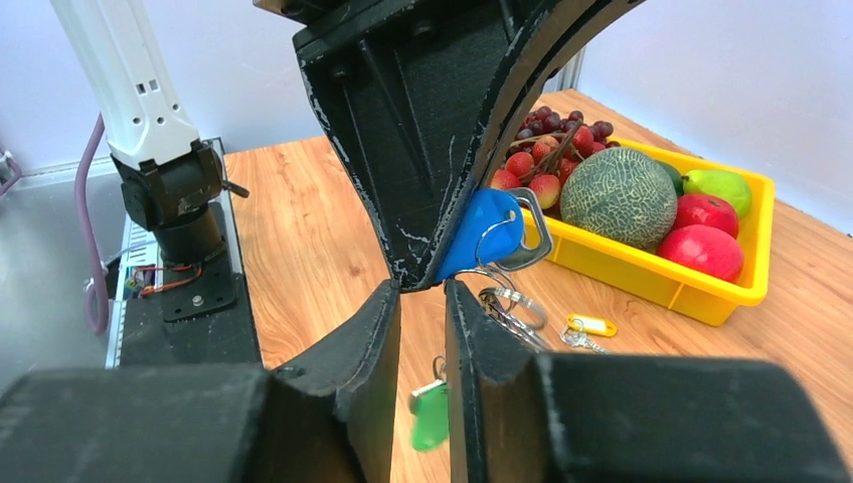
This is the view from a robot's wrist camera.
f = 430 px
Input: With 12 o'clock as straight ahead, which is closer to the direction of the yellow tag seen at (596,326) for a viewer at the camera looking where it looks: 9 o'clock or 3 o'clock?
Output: 3 o'clock
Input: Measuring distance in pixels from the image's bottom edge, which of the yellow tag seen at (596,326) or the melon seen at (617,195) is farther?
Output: the melon
